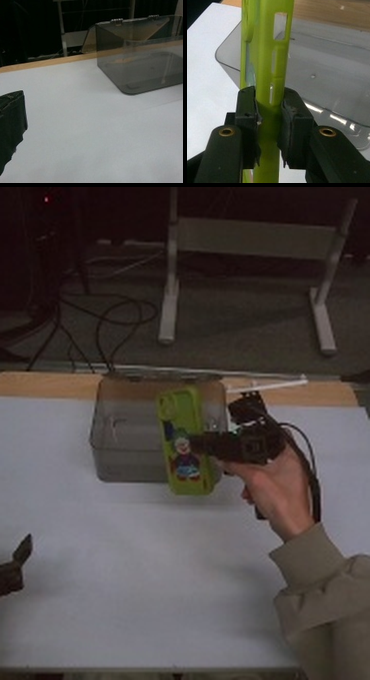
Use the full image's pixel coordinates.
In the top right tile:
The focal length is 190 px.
From where this photo was taken, how far away is the case at pixel (268,49)?
Options: 83 millimeters | 59 millimeters
83 millimeters

Is it more than 130 millimeters from the camera to the point at (292,175)?
Options: No | Yes
Yes

How much distance separates the camera from the point at (340,88)?
Options: 569 millimeters | 92 millimeters | 169 millimeters | 310 millimeters
310 millimeters

Checking: how far is the point at (269,122) from my camera right now?
Options: 183 millimeters | 92 millimeters | 257 millimeters | 130 millimeters
92 millimeters

How big is the depth gap between the point at (209,109) and the point at (290,173)?
Options: 78 millimeters | 355 millimeters | 214 millimeters | 129 millimeters
78 millimeters

How far is the point at (236,73) from where the picture was taken?
Options: 255 millimeters | 168 millimeters | 386 millimeters | 584 millimeters
255 millimeters

